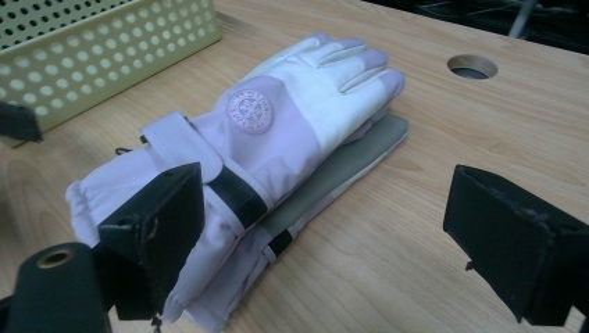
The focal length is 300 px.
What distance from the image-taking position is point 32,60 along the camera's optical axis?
0.886ft

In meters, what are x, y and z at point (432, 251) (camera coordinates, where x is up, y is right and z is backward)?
(-0.056, 0.091, -0.196)

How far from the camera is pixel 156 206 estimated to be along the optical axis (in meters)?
0.069

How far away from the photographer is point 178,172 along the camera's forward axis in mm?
84

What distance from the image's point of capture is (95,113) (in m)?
0.322

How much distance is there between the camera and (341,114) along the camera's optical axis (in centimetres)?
19.3

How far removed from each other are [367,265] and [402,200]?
59mm

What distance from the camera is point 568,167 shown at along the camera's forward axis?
230 mm

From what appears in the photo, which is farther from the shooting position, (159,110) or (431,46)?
(431,46)

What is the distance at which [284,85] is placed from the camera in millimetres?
200

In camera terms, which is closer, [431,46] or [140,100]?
[140,100]

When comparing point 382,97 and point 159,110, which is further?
point 159,110

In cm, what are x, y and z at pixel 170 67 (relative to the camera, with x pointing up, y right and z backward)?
(12.3, -15.4, -37.3)

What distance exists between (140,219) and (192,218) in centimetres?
2.2

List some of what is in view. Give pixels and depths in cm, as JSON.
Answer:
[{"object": "gloves", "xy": [278, 131], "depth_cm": 18.8}]

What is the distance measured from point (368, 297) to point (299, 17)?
39.2cm

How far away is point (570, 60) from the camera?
1.046 ft

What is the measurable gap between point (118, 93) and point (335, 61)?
0.259 m
